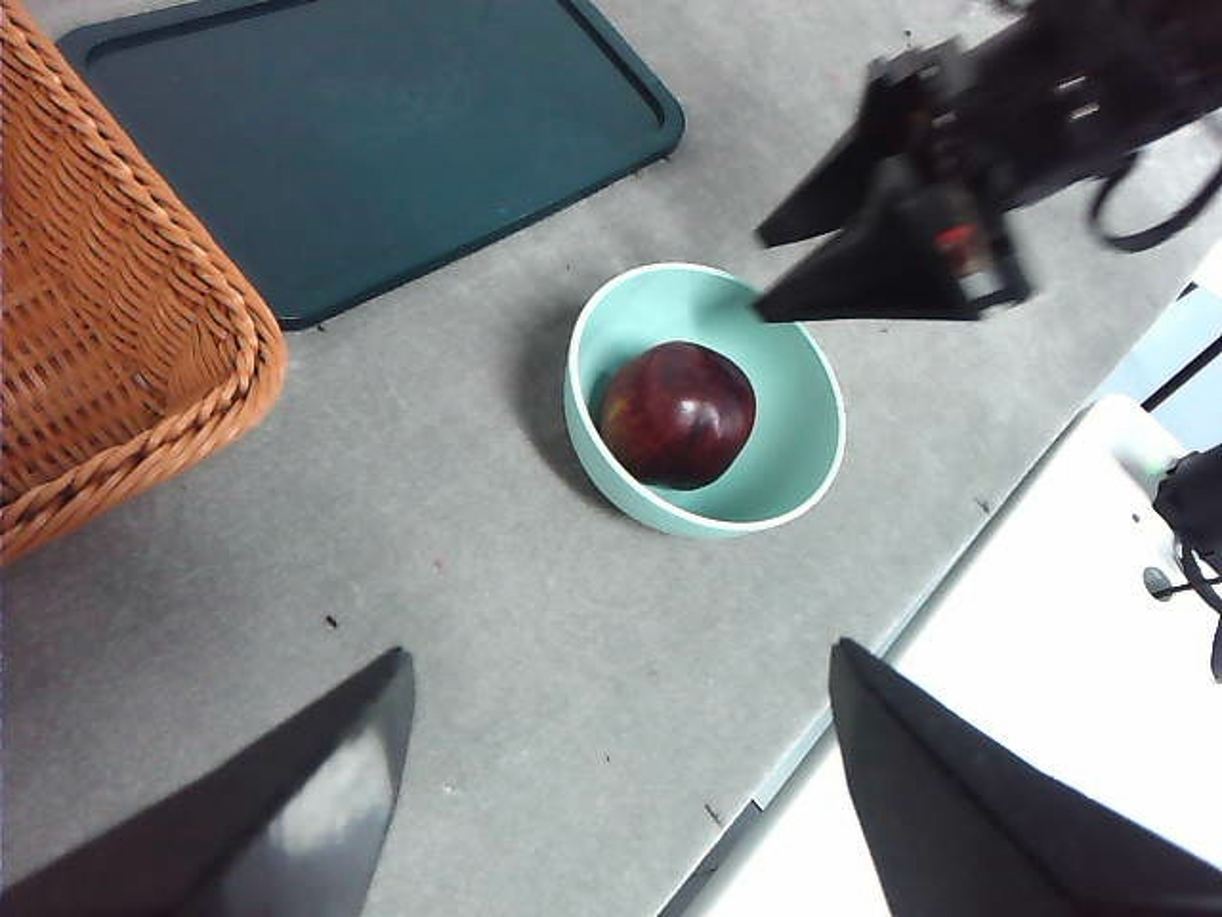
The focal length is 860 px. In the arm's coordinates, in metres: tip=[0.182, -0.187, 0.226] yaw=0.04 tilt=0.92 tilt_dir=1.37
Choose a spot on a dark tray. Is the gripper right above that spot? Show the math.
Dark tray: pixel (365, 134)
Spot straight below the gripper: (442, 843)
Gap right in the image: about -0.068 m
Gap up in the image: about 0.292 m
Image right, in the arm's axes = (cos(yaw), sin(yaw)) = (cos(0.04), sin(0.04)) = (0.999, 0.040)
Image up, in the arm's axes = (-sin(yaw), cos(yaw)) = (-0.040, 0.999)
Move = gap right * image right + gap up * image up = -0.068 * (0.999, 0.040) + 0.292 * (-0.040, 0.999) = (-0.080, 0.289) m
Target = tip + move = (0.182, -0.187) + (-0.080, 0.289) = (0.102, 0.102) m
Distance to move = sqrt((-0.080)^2 + 0.289^2) = 0.300 m
Lined up (within 0.02 m)? 0.300 >= 0.02, so no
